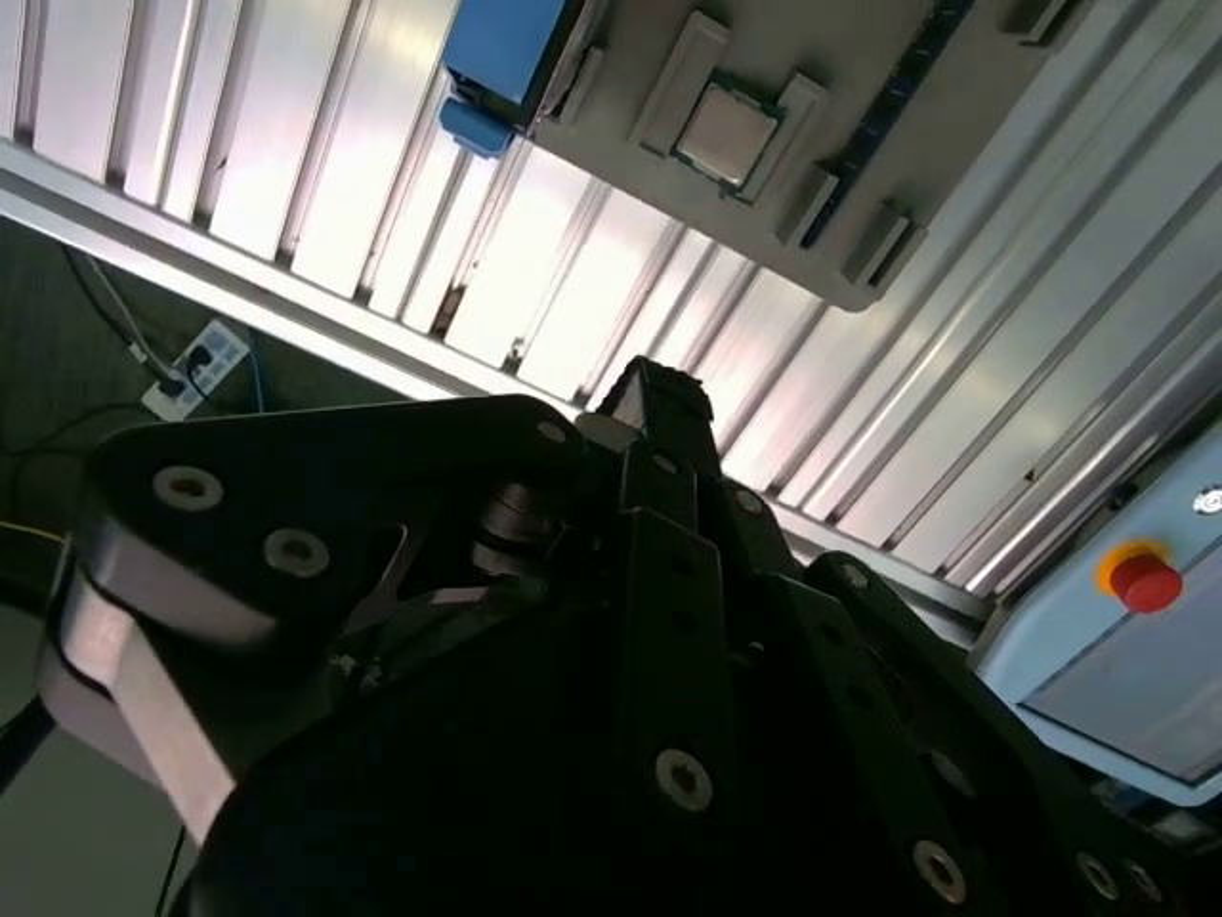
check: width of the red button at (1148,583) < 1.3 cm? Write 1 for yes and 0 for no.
0
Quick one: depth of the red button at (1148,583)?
about 37 cm
